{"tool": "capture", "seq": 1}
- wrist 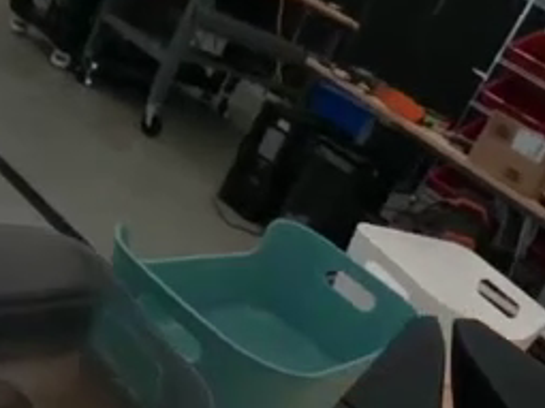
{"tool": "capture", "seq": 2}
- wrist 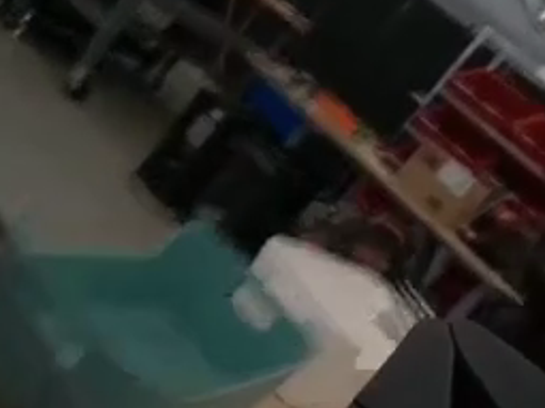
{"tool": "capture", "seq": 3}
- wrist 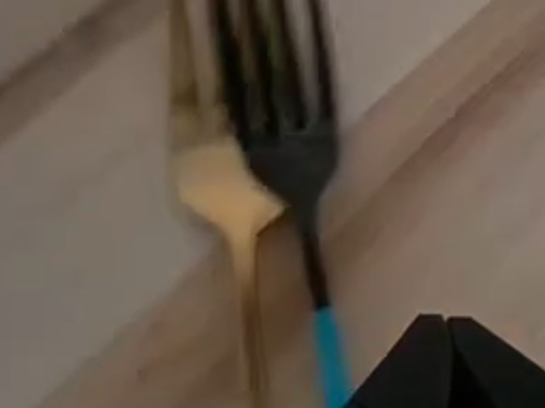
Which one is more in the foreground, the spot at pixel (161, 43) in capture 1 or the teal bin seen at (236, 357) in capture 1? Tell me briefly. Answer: Closer: the teal bin seen at (236, 357) in capture 1
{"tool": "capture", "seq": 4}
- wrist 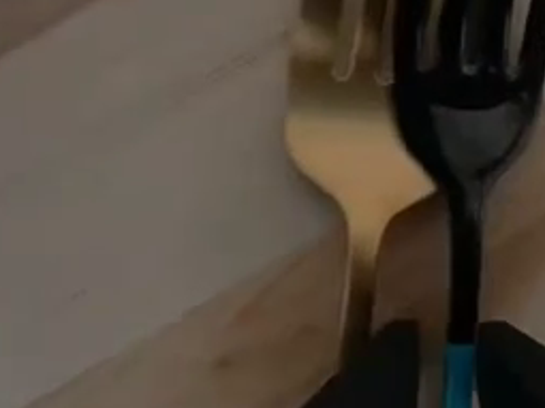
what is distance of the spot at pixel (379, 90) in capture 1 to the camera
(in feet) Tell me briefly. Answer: It's roughly 10.9 ft from the lens.
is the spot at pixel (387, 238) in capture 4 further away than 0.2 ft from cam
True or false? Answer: true
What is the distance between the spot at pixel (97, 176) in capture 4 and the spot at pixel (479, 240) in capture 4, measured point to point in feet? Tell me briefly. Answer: Roughly 0.2 ft.
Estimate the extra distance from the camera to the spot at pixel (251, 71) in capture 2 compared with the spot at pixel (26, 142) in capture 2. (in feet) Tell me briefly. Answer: Estimated 2.5 ft.
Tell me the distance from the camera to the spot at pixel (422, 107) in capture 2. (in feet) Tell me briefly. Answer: About 12.8 ft from the camera.
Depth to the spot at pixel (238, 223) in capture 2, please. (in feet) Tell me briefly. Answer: Somewhere near 10.1 ft.
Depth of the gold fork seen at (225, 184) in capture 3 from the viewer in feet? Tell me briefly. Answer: Around 0.5 ft.
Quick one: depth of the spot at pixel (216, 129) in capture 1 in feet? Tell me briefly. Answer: 14.5 ft, roughly.
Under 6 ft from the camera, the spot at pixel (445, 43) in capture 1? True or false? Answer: false
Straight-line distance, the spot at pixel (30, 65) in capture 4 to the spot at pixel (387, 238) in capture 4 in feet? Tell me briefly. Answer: I get 0.2 ft.
